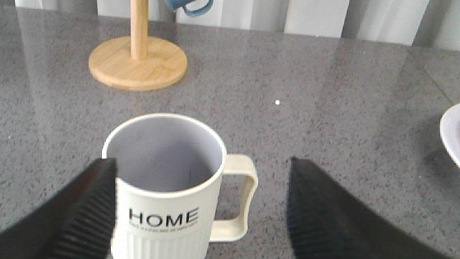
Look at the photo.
[request] What depth would a depth sensor at the camera report for the plate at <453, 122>? (in centimetres)
[reply] 43.7 centimeters
[request] The cup at <174, 161> on the left side of the tool?
[reply] yes
[request] For the next grasp on the plate, shift left or shift right?
[reply] right
[request] How far should the end effector advance along its axis to be level with the cup at <174, 161>? (in centimetres)
[reply] 18.6 centimeters
